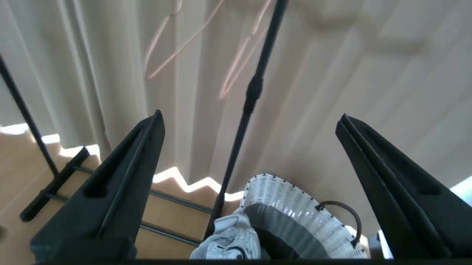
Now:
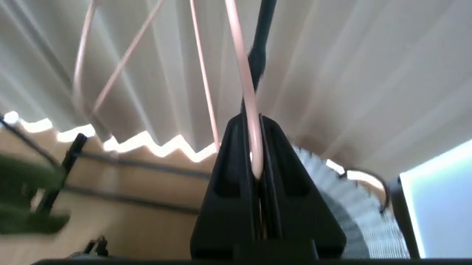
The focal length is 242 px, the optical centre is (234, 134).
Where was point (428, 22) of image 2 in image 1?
[386, 83]
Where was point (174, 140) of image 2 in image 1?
[169, 170]
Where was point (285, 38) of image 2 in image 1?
[275, 82]
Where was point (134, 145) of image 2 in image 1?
hidden
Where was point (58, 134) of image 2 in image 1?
[62, 149]
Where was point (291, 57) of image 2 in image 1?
[279, 99]
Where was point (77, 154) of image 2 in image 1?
[76, 167]
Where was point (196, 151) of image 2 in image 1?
[189, 183]
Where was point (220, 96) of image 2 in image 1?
[217, 128]
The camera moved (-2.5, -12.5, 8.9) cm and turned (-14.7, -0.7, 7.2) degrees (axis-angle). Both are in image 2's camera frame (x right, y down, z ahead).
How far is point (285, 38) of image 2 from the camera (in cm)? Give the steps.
Same point in image 1: (275, 82)
Lens distortion: small
Corrected for the turn = (275, 82) rotated by (14.7, 0.7, -7.2) degrees = (271, 6)
Disparity in y = 6 − 38 = -32 px
Pixels from centre = 6 − 134 = -128 px
Depth = (focal length × move down − pixels from centre × move ahead) ÷ disparity = (242 × (-12.5) − (-128) × 8.9) ÷ (-32) = (-3025 − (-1139.2)) ÷ (-32) = -1885.8 ÷ (-32) = 58.9 cm
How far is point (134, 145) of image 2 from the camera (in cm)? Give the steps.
Same point in image 1: hidden, so can't triangulate
Depth by eye ≈ 109.1 cm
